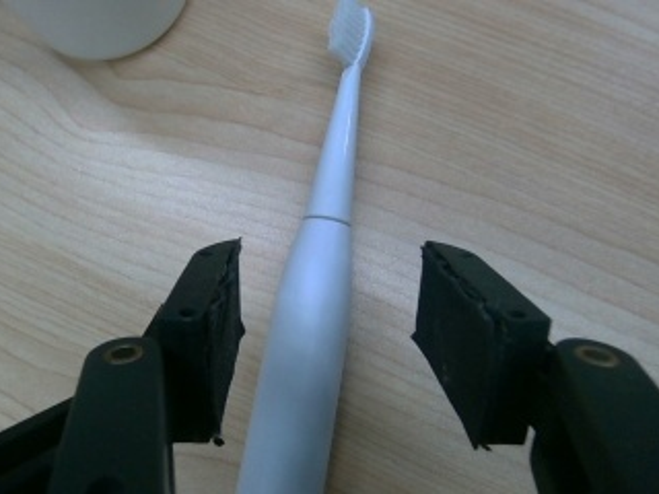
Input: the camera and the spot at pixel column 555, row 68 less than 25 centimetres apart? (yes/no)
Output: Yes
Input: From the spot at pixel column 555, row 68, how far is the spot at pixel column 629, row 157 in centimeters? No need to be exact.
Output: Roughly 4 centimetres.
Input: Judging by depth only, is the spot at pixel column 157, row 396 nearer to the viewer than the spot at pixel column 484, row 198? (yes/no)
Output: Yes
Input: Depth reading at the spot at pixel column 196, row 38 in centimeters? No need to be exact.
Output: Depth: 17 centimetres.
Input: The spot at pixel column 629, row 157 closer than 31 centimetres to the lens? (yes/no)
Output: Yes
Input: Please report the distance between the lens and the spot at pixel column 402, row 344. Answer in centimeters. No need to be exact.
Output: About 15 centimetres.
